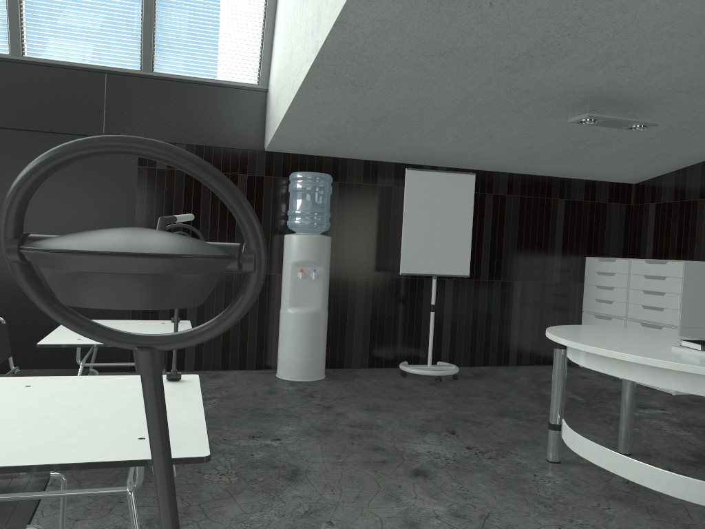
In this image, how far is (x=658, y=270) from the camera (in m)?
5.49

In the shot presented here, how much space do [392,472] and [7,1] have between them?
179 inches

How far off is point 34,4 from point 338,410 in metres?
3.97

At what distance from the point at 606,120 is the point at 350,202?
235 centimetres

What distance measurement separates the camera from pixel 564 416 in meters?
4.43

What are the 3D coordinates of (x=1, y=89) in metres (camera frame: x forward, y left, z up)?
(4.87, 2.80, 1.40)

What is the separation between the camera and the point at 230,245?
0.35 m

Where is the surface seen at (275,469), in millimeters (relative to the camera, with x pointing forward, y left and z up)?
(3140, 398, -1053)

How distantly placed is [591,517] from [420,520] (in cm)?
78

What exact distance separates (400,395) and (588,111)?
260 centimetres

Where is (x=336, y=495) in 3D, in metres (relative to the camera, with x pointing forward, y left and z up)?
(2.85, 0.08, -1.08)

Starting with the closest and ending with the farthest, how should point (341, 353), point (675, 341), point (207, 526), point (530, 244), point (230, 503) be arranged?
point (207, 526), point (230, 503), point (675, 341), point (341, 353), point (530, 244)

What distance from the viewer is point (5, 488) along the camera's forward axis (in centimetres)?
178

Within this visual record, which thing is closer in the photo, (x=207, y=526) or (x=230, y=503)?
(x=207, y=526)

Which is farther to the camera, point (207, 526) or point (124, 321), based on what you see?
point (124, 321)

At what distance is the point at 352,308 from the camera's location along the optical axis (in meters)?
5.77

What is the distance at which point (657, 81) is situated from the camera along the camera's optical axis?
403 centimetres

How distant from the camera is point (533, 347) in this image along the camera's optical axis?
6.38 m

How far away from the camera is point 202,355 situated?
17.7ft

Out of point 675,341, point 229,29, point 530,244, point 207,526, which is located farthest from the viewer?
point 530,244

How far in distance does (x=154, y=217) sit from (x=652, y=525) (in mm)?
4232

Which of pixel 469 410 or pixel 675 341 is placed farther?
pixel 469 410

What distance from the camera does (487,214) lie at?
20.2ft
